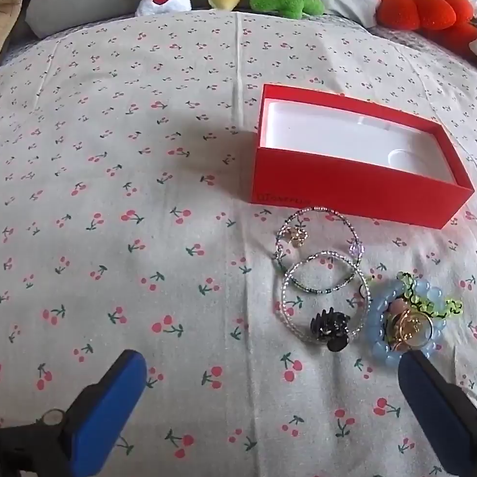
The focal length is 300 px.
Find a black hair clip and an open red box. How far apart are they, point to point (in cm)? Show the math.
Black hair clip: pixel (328, 328), depth ≈ 17.6 cm
Open red box: pixel (351, 191), depth ≈ 21.1 cm
Offset across the image ≈ 9.7 cm
Depth offset = 21.1 − 17.6 = 3.5 cm
Total distance = √(offset across the image² + depth offset²) = √(9.7² + 3.5²) = 10.3 cm
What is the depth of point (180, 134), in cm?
24.9
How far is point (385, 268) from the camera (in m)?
0.211
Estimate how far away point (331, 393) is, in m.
0.163
